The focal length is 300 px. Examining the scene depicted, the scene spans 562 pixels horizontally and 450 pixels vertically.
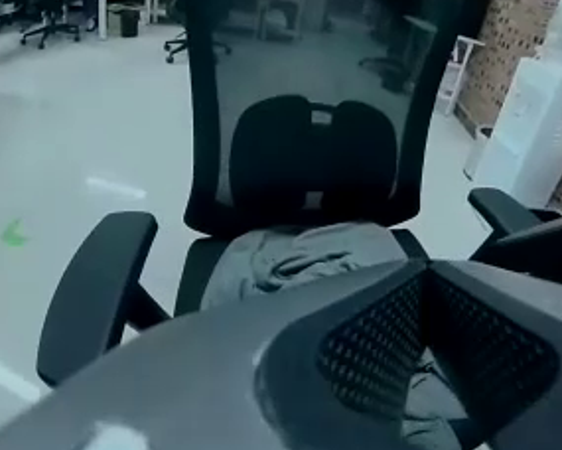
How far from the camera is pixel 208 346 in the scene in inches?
2.97

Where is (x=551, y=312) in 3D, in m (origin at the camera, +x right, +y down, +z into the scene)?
(0.061, 0.028, 0.057)

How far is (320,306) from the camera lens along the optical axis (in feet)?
0.28

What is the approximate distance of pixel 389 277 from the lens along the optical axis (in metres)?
0.10

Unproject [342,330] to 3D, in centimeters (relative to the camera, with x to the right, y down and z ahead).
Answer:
(1.4, 2.7, 8.0)

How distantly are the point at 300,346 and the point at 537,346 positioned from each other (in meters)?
0.05

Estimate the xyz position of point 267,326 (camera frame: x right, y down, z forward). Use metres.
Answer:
(-0.004, 0.025, 0.080)

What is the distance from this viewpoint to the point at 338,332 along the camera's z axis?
3.10 inches

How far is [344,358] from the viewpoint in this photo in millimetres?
82

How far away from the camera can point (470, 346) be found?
0.278 feet

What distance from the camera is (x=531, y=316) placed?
0.195ft

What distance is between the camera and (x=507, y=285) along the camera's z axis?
0.07 meters

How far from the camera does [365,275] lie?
101mm
